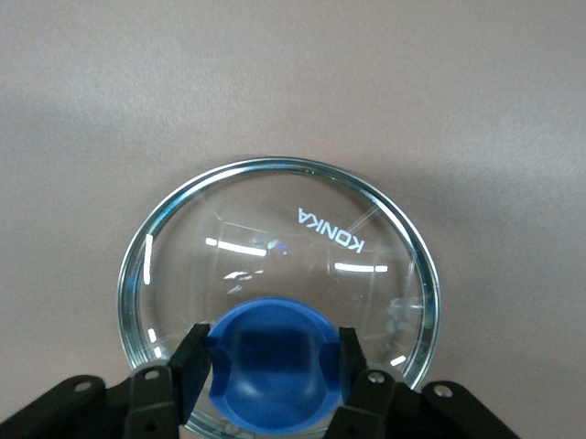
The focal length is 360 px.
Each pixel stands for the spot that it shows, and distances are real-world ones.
(1) What distance separates point 173,28 from point 251,38? A rough figure will do. Say it as you would aloud.
Solution: Forty millimetres.
(2) Estimate how far from the lens point 263,170 is. A rough figure will do. Say it as you would aloud.
Solution: One hundred eighty-seven millimetres.
(3) Along the viewing direction, how far away is point 504,134? A rough figure will do. Say it as you would aloud.
Solution: One hundred eighty-eight millimetres.
(4) Is the separation between point 251,38 and the camera under 340 millimetres? Answer yes or no.
Solution: Yes.
